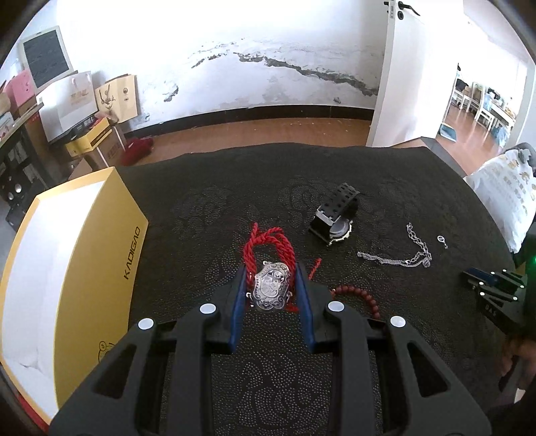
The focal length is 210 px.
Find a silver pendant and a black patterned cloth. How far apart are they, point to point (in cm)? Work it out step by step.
Silver pendant: pixel (270, 288), depth ≈ 11.1 cm
Black patterned cloth: pixel (255, 188), depth ≈ 30.8 cm
Offset in the image plane ≈ 8.7 cm
Depth offset = 30.8 - 11.1 = 19.7 cm
Distance = √(offset in the image plane² + depth offset²) = √(8.7² + 19.7²) = 21.5 cm
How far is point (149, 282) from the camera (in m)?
0.214
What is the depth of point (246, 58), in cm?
105.6
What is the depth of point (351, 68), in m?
1.115
